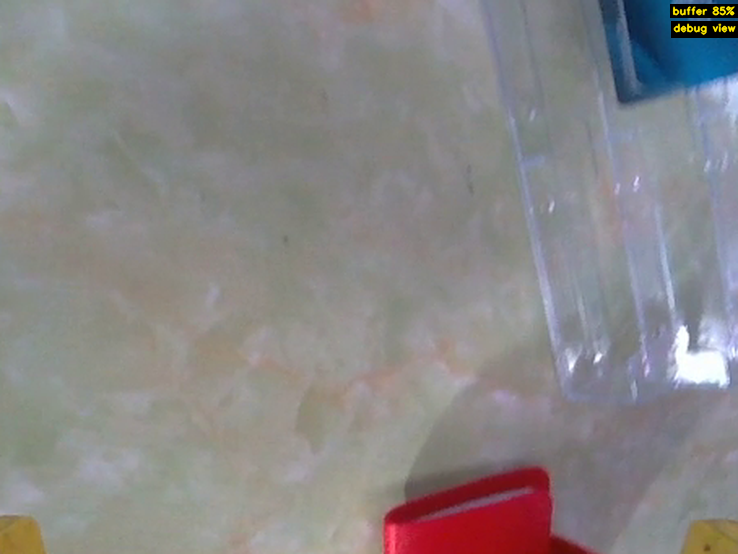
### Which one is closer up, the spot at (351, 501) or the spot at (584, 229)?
The spot at (351, 501) is nearer.

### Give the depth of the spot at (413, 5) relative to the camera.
Roughly 8.9 inches from the viewpoint.

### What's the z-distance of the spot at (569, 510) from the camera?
Roughly 10.6 inches from the viewpoint.

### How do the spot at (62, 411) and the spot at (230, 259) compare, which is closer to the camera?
Going with the spot at (62, 411).

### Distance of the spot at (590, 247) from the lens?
Looks like 10.9 inches.

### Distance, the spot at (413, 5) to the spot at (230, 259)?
Looks like 4.4 inches.

